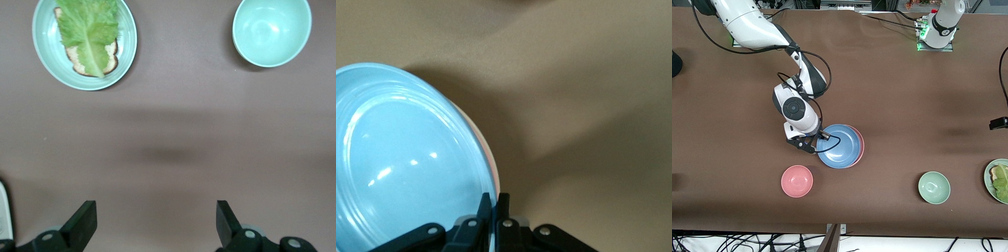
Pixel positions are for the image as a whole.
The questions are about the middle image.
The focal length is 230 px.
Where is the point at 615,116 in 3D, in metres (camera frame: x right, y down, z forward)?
(0.101, -0.009, 0.200)

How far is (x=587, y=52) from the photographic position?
0.633 ft

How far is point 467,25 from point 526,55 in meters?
0.059

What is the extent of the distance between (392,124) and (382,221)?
0.079 meters

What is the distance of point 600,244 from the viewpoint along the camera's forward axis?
0.227 meters

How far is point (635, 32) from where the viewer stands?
185 millimetres

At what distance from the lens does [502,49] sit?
20.2cm

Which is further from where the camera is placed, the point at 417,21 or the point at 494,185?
the point at 417,21

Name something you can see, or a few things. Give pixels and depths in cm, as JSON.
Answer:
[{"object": "blue dish", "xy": [400, 165], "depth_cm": 17.1}]

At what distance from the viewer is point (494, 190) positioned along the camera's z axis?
15.2cm

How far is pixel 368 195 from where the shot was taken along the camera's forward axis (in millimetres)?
178

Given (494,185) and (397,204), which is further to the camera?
(397,204)

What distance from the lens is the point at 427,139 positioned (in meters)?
0.162

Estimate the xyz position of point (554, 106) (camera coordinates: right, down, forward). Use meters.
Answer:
(0.046, -0.018, 0.206)

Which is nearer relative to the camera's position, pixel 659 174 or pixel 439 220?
pixel 439 220

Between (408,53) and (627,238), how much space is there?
0.281 m

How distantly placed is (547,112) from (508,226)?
119 mm

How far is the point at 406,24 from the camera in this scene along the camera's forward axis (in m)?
0.208
